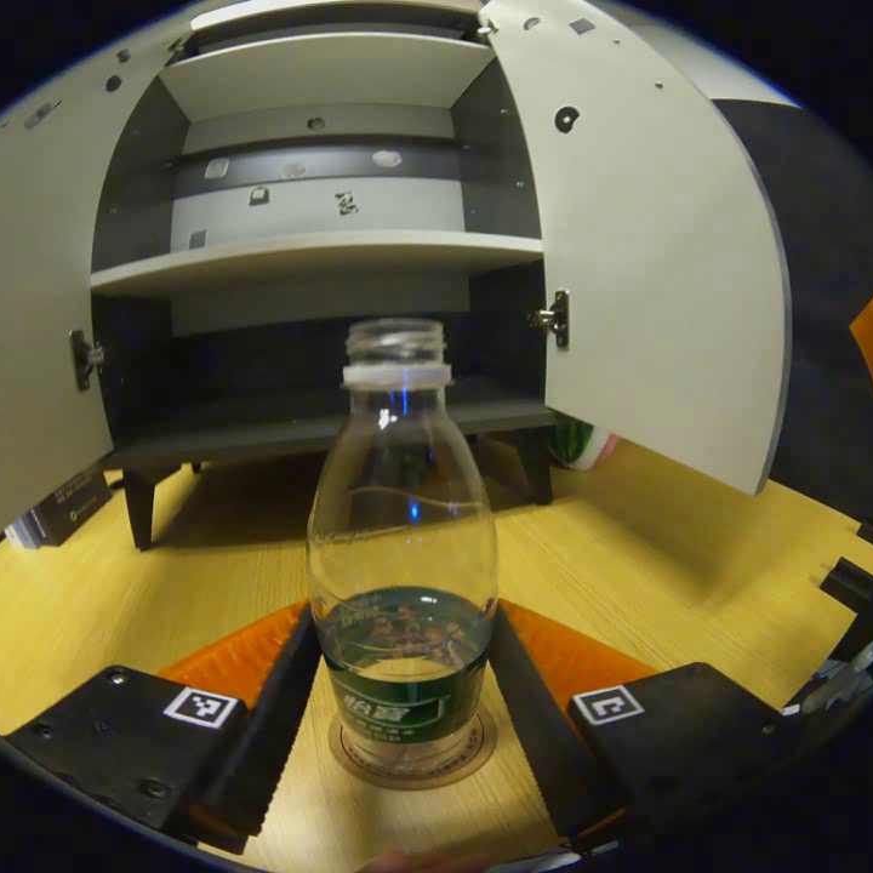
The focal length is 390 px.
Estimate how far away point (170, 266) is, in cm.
25.8
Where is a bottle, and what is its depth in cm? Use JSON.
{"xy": [399, 535], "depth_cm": 9.3}
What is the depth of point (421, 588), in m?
0.093
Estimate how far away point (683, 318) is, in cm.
19.4
